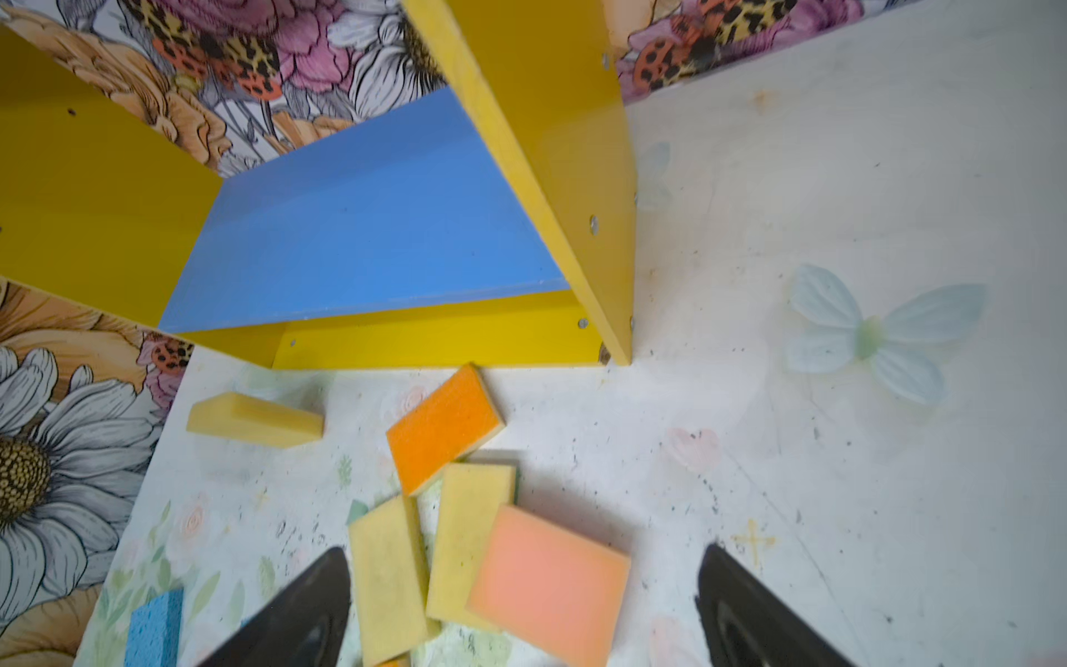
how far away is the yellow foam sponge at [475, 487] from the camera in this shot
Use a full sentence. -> The image puts the yellow foam sponge at [475, 487] at a depth of 12.9 inches.
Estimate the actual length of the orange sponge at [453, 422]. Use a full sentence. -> Based on the photo, the length of the orange sponge at [453, 422] is estimated at 4.6 inches.
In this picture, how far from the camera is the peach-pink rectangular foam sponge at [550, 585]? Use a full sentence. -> The depth of the peach-pink rectangular foam sponge at [550, 585] is 10.3 inches.
